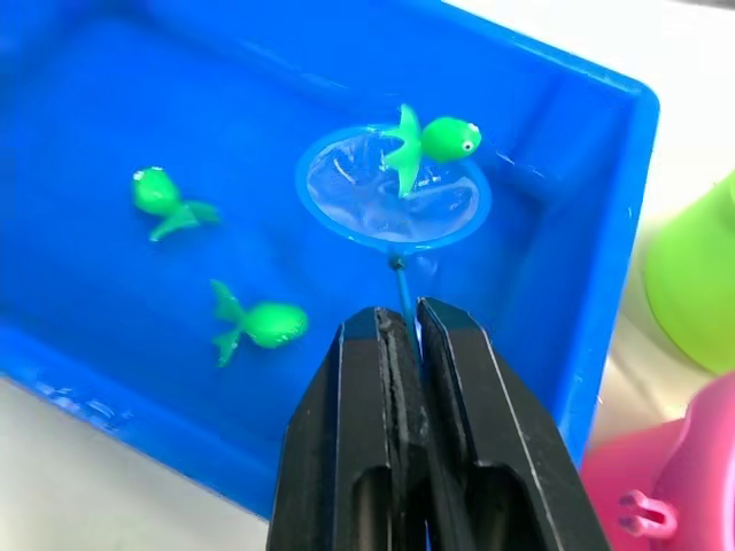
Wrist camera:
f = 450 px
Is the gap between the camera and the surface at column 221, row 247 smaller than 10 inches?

Yes

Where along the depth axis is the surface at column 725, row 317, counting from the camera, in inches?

7.3 inches

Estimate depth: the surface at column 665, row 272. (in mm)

209 millimeters

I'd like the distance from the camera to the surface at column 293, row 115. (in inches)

9.0 inches

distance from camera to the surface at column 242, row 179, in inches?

8.1 inches

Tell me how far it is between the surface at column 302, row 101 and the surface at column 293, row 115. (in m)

0.010 meters

